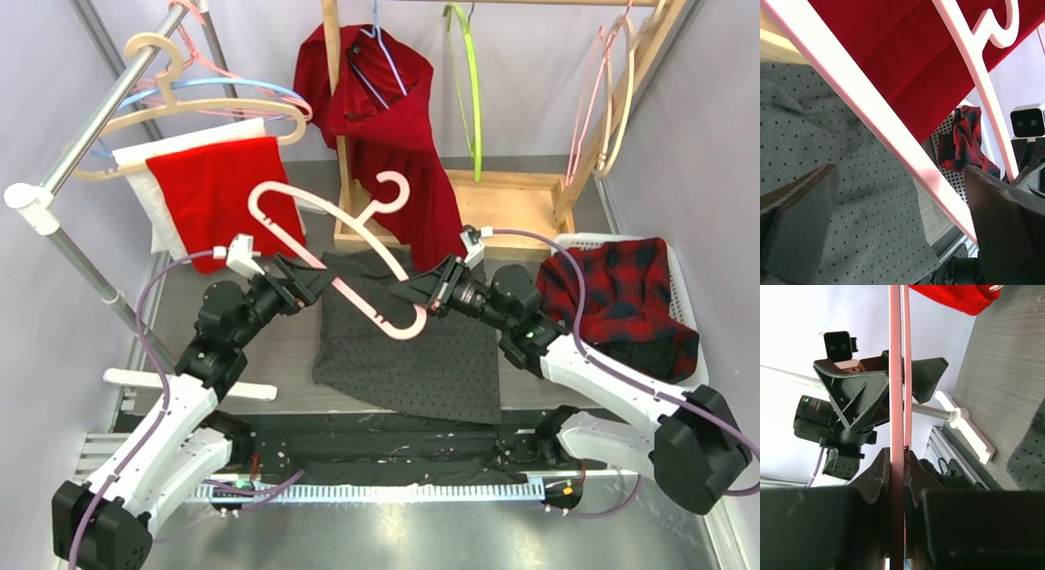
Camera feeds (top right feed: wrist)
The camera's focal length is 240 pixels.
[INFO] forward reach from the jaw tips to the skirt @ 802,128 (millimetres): 151
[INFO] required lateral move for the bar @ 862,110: left
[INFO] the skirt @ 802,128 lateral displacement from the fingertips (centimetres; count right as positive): -14.3
